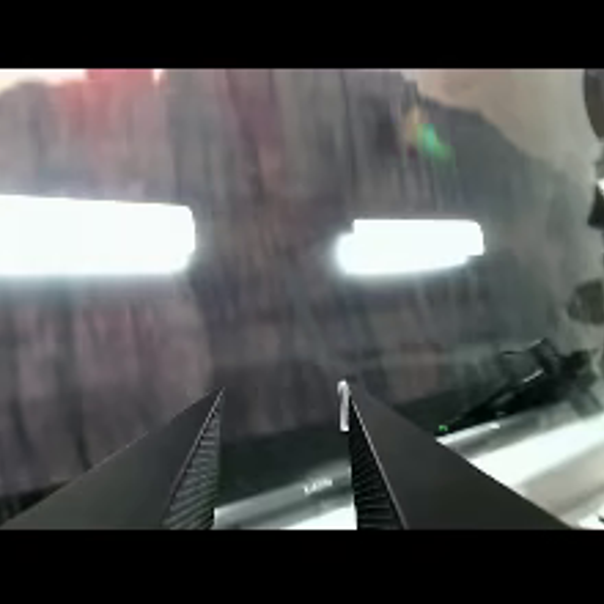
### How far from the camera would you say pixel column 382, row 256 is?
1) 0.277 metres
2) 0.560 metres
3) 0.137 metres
2) 0.560 metres

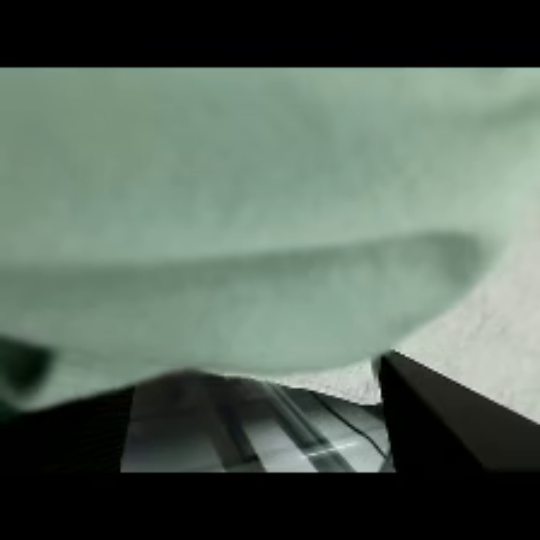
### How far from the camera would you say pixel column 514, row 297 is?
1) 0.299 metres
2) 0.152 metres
1) 0.299 metres

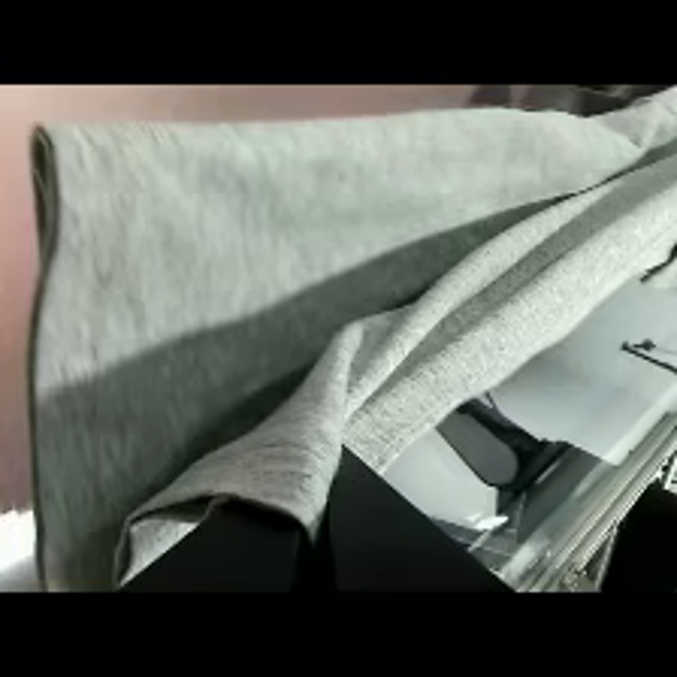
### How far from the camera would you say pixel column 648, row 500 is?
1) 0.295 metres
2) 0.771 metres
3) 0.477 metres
2) 0.771 metres

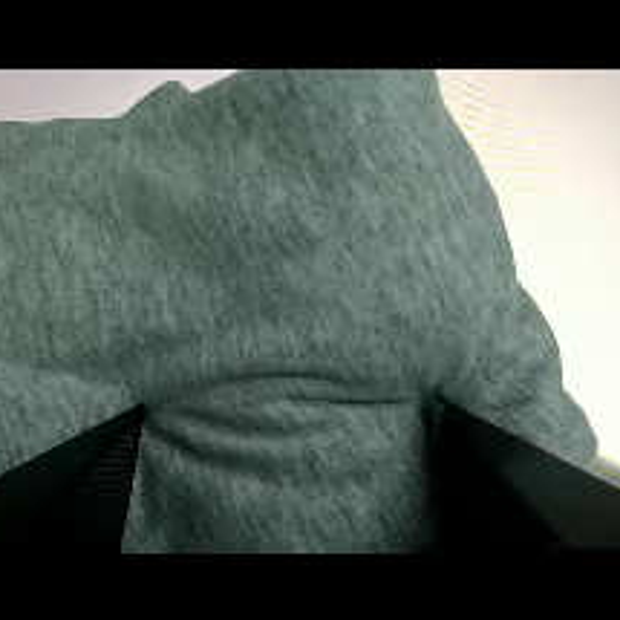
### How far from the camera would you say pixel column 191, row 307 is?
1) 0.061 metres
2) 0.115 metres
2) 0.115 metres

